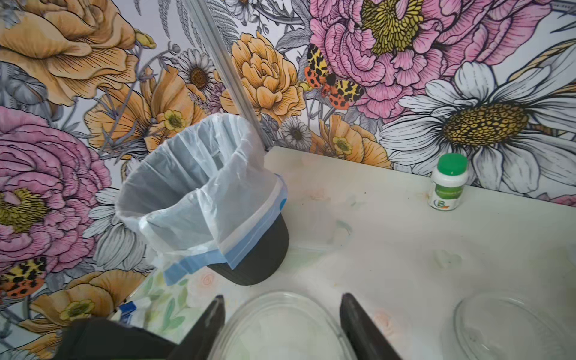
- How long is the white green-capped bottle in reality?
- roughly 10.6 centimeters
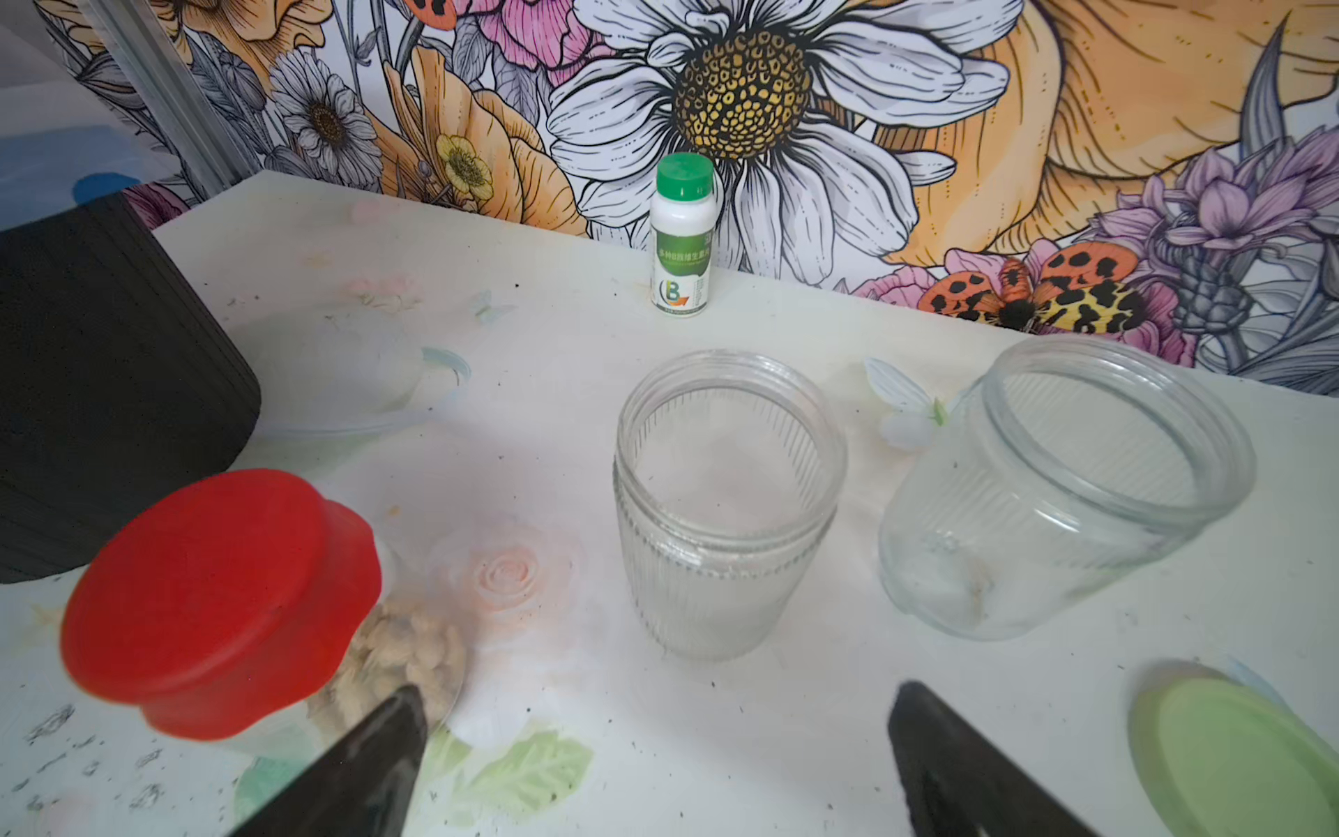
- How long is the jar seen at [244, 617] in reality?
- roughly 14.1 centimeters
